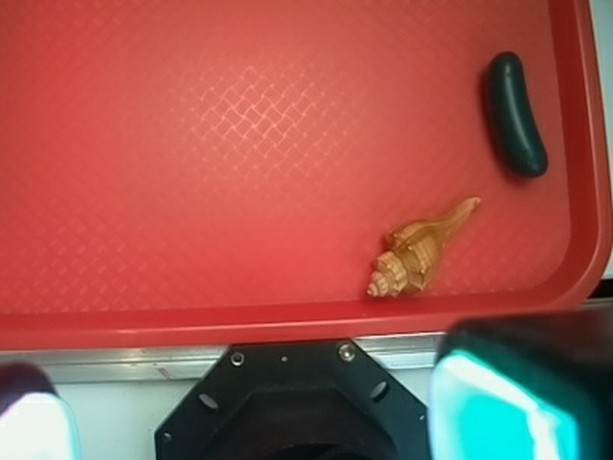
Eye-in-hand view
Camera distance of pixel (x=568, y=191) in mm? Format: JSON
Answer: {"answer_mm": 305}
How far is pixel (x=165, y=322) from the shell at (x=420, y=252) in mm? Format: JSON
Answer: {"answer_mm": 141}
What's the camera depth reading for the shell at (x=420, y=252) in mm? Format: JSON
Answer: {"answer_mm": 267}
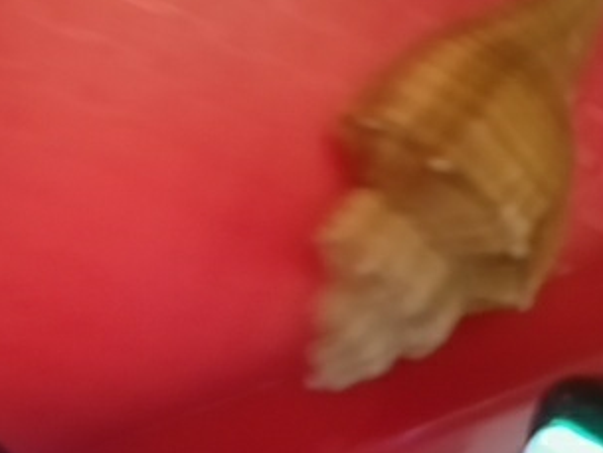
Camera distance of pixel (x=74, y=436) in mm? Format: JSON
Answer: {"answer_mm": 105}
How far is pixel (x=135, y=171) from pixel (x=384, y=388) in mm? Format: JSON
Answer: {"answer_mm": 51}
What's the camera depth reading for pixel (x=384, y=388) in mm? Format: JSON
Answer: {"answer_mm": 100}
